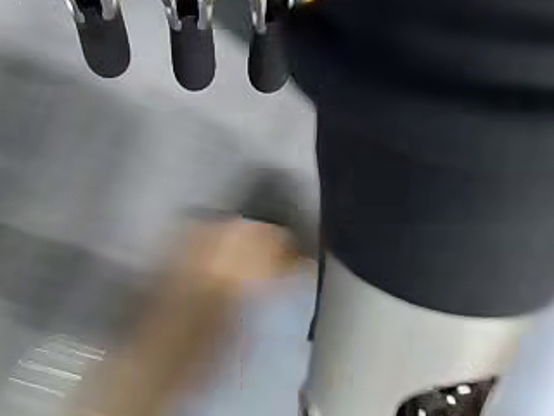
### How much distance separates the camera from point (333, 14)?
73 mm.

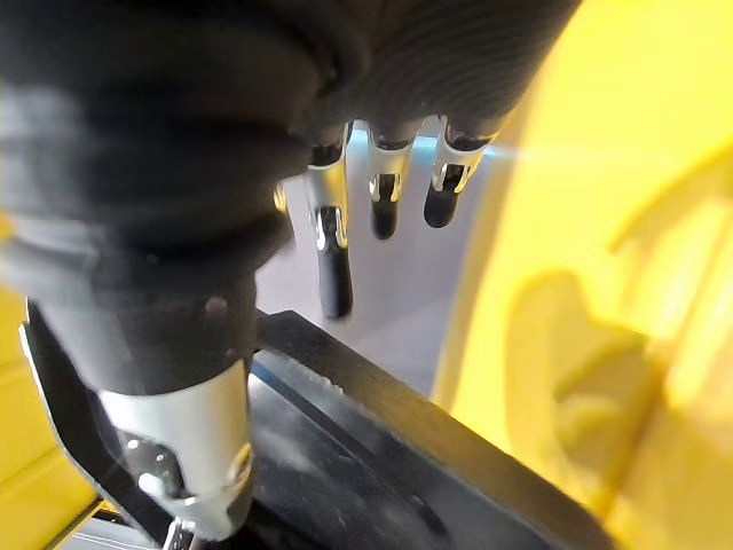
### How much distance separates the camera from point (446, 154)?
135 mm.

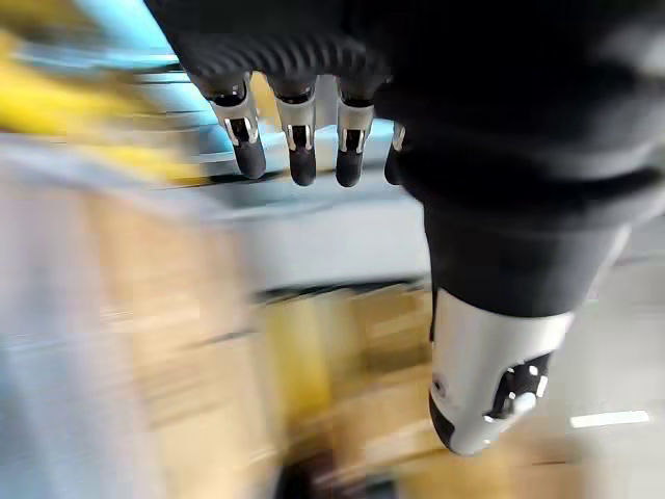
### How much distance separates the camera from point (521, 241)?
79 mm.

